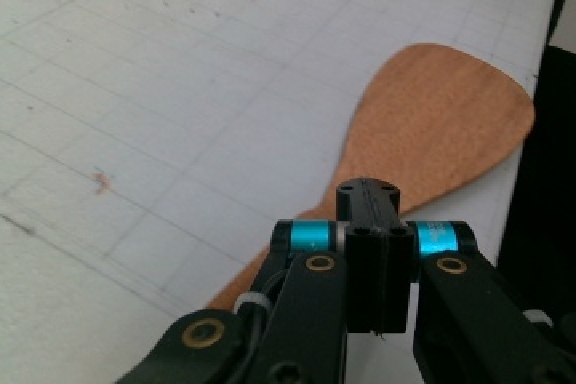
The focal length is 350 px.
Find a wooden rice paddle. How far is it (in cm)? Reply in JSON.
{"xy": [442, 120], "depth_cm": 16.4}
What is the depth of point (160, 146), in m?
0.144
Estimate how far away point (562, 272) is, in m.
0.199
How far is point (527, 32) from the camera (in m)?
0.224
